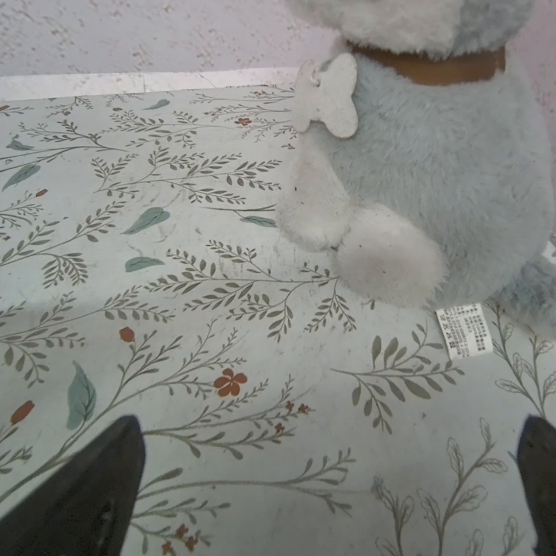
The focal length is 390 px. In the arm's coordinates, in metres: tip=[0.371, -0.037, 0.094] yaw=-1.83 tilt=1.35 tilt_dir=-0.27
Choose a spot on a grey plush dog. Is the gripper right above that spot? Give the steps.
Grey plush dog: at (430, 123)
Spot straight below the gripper: (327, 543)
Offset right in the picture ≈ 0.041 m
Offset up in the picture ≈ 0.114 m
Picture right, in the arm's axes = (cos(yaw), sin(yaw)) = (cos(-1.83), sin(-1.83)) = (-0.256, -0.967)
Picture up, in the arm's axes = (-sin(yaw), cos(yaw)) = (0.967, -0.256)
Move = offset right · picture right + offset up · picture up = 0.041 · (-0.256, -0.967) + 0.114 · (0.967, -0.256) = (0.100, -0.069) m
Target = tip + move = (0.371, -0.037) + (0.100, -0.069) = (0.471, -0.106) m
Length of the move = √(0.100² + (-0.069)²) = 0.121 m
Lined up (within 0.02 m)? 0.121 ≥ 0.02, so no
